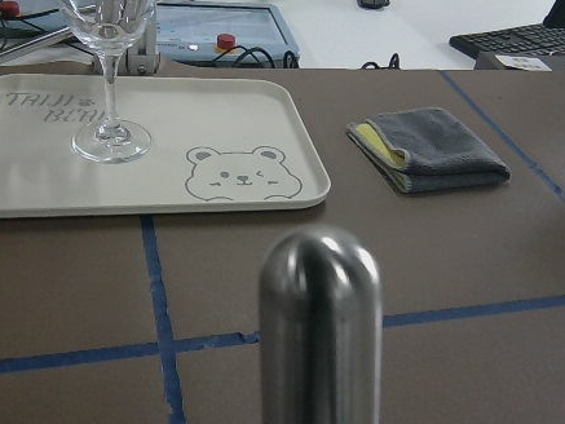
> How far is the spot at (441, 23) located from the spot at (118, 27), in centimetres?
94.3cm
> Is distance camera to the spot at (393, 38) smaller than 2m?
yes
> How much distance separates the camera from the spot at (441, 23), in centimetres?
124.3cm
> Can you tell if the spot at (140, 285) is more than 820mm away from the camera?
no
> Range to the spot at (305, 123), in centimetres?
63.0cm
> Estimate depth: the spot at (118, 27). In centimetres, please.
45.8cm
